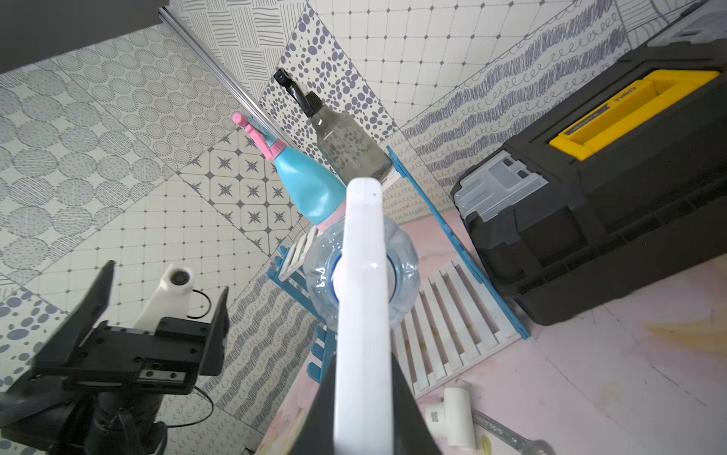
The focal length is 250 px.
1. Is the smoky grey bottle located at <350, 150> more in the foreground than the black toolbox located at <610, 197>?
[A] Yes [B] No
B
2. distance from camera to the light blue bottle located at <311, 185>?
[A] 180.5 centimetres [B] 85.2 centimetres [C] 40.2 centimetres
C
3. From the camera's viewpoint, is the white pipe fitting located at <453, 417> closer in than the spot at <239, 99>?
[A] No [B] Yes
B
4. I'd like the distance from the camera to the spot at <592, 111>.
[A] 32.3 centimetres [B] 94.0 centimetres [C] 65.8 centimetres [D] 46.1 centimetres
A
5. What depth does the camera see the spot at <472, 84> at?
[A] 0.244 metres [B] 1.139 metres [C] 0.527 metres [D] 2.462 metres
C
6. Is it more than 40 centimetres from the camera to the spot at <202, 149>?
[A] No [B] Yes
B
